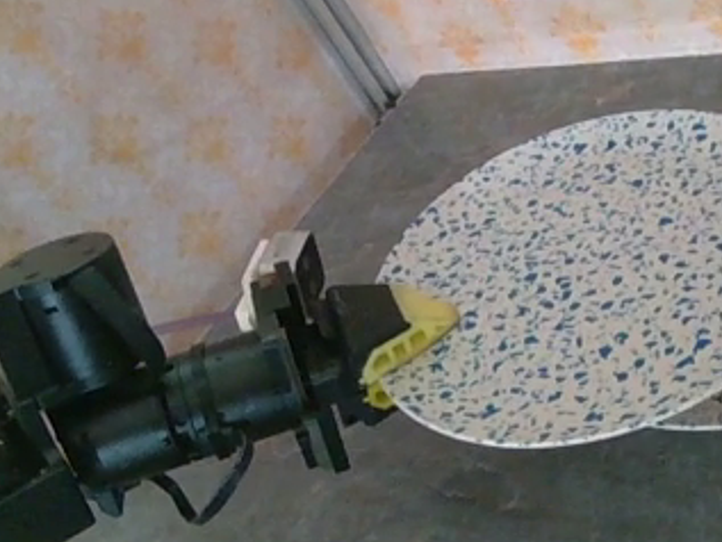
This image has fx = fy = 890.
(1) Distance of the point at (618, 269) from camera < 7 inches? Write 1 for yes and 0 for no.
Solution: 0
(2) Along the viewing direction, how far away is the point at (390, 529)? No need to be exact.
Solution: 21 inches
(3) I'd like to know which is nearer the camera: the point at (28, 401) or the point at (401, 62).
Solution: the point at (28, 401)
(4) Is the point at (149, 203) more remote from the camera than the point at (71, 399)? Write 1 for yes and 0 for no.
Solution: 1
